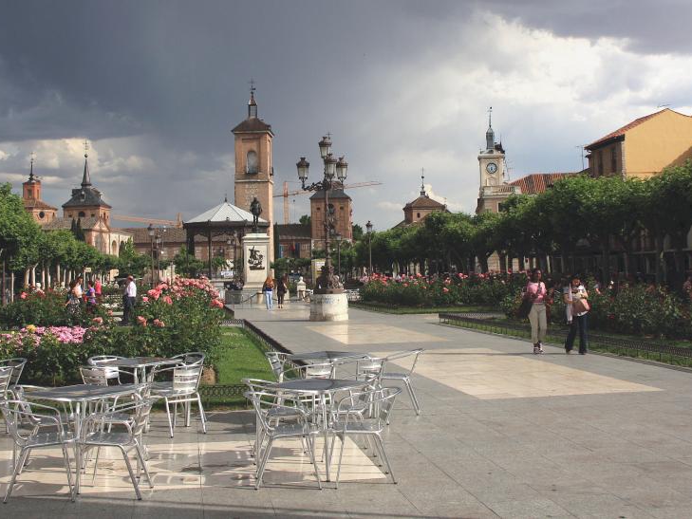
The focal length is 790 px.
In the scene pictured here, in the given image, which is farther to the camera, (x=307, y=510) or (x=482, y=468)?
(x=482, y=468)

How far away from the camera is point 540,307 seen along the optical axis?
50.8ft

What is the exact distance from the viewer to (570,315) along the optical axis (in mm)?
15368

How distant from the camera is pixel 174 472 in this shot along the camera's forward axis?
6.57 metres

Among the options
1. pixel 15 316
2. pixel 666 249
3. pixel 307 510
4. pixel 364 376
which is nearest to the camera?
pixel 307 510

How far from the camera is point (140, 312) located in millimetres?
12557

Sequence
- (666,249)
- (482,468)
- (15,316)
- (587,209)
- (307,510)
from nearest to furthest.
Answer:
(307,510) → (482,468) → (15,316) → (587,209) → (666,249)

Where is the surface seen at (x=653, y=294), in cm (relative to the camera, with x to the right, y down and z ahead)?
(739, 84, 1899)

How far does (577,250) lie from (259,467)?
173 ft

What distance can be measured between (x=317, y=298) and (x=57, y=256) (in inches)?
1699

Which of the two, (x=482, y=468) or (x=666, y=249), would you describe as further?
(x=666, y=249)

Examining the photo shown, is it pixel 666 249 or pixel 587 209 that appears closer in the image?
pixel 587 209

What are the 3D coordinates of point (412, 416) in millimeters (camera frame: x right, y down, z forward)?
(751, 1769, 8960)

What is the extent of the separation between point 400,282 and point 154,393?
28.4 m

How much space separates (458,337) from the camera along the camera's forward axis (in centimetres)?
1958

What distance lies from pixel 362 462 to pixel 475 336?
13305 millimetres

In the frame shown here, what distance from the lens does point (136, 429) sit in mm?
6436

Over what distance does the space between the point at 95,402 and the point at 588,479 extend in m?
4.77

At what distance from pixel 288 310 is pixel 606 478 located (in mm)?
28413

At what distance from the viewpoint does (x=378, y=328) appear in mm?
22803

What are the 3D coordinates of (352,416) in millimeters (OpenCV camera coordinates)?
(68, 1587, 8047)

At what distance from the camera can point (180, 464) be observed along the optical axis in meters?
6.87

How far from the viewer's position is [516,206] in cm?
5473
